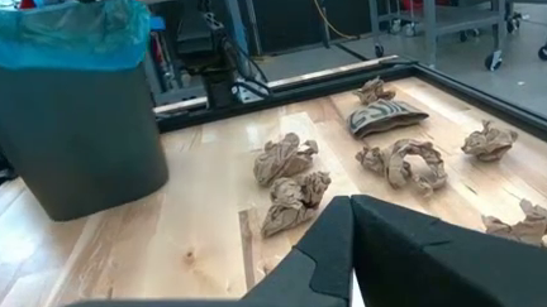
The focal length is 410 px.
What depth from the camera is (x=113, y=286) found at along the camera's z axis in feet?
1.27

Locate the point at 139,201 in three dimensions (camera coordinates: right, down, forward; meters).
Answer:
(-0.165, 0.060, 0.529)

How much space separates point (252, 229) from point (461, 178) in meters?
0.23

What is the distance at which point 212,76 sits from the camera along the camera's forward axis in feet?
2.41

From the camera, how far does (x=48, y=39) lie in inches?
16.55

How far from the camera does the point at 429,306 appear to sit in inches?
2.18

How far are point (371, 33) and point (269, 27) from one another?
4.144ft

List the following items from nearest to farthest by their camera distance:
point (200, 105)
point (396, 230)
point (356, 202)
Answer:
point (396, 230) < point (356, 202) < point (200, 105)

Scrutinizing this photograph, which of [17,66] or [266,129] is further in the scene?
[266,129]

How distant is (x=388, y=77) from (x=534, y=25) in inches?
167.85

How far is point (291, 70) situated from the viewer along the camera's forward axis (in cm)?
405.8

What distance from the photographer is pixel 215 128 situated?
72.1 centimetres

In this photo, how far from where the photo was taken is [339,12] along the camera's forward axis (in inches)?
187.49

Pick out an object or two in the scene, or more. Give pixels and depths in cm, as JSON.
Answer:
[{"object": "dark grey bin", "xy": [60, 132], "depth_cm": 45.5}]

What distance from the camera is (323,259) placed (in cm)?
7.1

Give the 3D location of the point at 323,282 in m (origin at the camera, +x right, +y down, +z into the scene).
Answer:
(0.008, 0.020, 0.063)

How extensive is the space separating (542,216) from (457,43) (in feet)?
13.82

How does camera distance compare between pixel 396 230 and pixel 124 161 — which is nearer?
pixel 396 230
